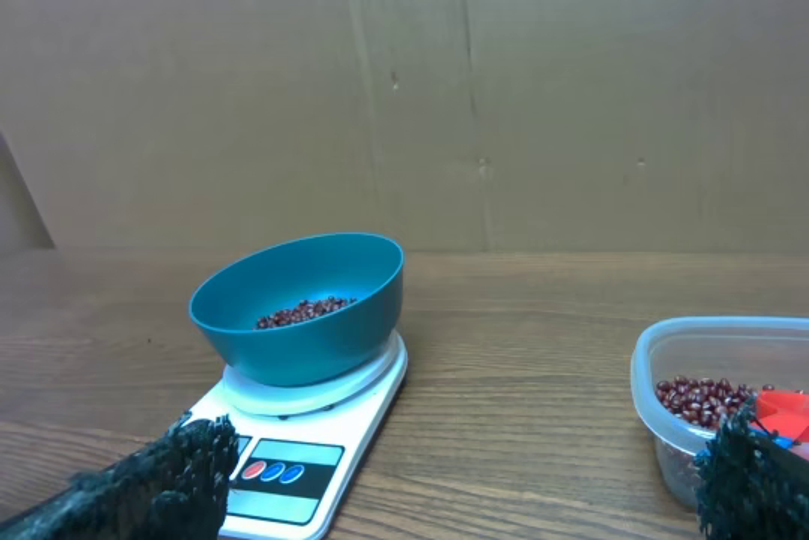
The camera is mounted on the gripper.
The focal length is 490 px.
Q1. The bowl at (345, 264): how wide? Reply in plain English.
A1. About 139mm, judging by the image.

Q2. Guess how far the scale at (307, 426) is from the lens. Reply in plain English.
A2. It's roughly 344mm from the lens.

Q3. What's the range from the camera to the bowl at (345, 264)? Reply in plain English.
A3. Depth: 463mm.

